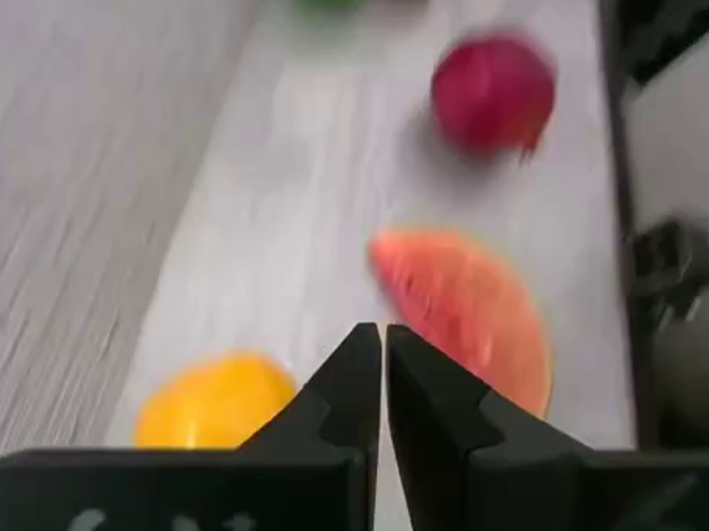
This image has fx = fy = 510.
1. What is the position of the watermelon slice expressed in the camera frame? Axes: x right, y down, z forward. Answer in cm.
6.9, 3.1, 27.4
